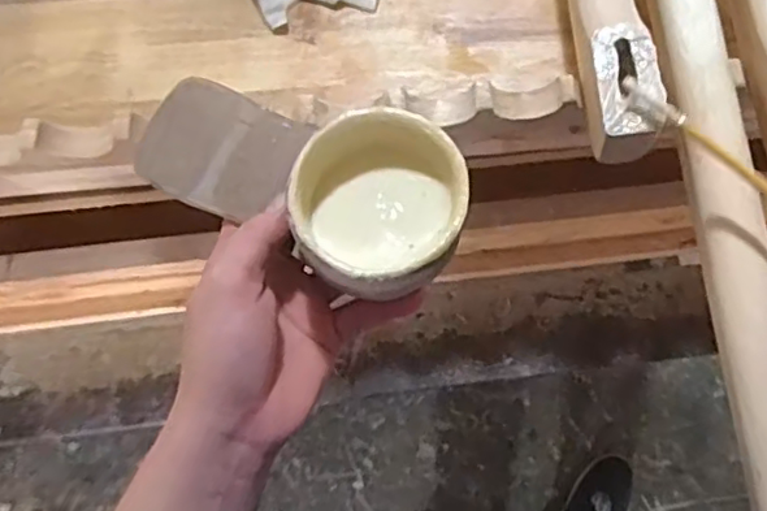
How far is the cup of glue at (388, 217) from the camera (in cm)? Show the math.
Edges: (377, 108), (377, 302)
True size ≈ 9.0 cm
Size in pixels = 302 − 108 = 194 px
Focal length ≈ 760 px
Depth = focal length × true size ÷ size in pixels = 760 × 9.0 ÷ 194 = 35.3 cm
